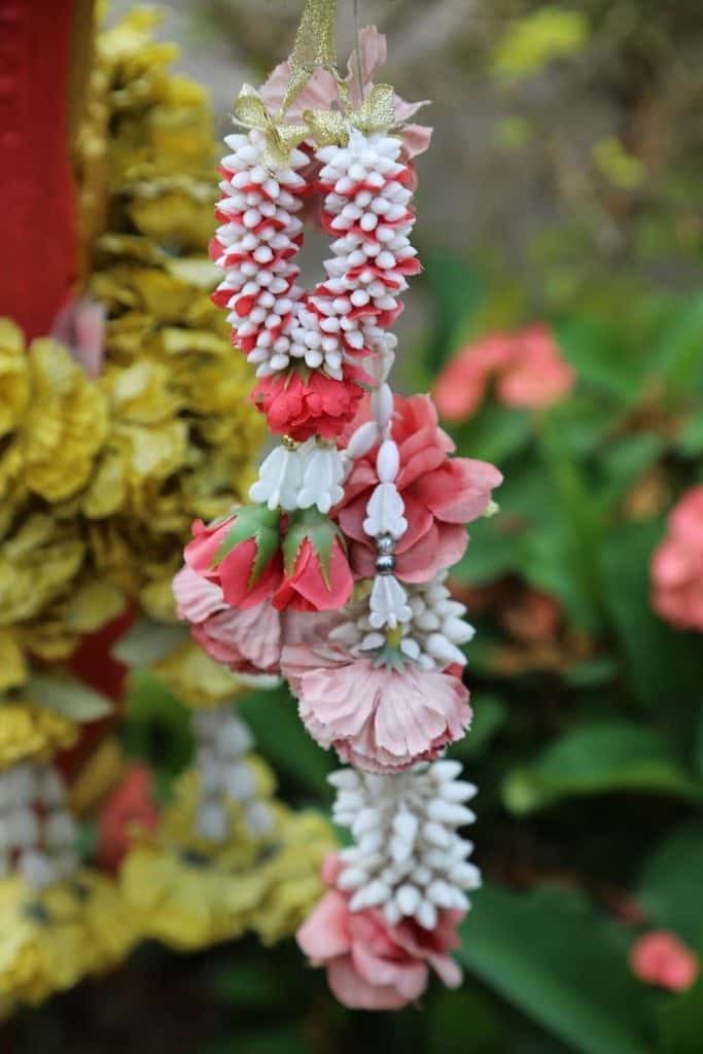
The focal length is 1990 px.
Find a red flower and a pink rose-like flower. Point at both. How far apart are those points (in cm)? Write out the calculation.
Red flower: pixel (421, 494), depth ≈ 59.8 cm
Pink rose-like flower: pixel (375, 706), depth ≈ 58.2 cm
Offset across the image ≈ 6.4 cm
Depth offset = 59.8 - 58.2 = 1.6 cm
Straight-line distance = √(offset across the image² + depth offset²) = √(6.4² + 1.6²) = 6.6 cm
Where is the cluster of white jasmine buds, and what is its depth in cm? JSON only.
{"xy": [280, 239], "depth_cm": 55.7}
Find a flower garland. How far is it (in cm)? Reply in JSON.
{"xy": [344, 510], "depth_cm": 59.4}
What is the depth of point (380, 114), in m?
0.557
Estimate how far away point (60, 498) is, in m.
0.721
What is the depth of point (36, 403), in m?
0.714
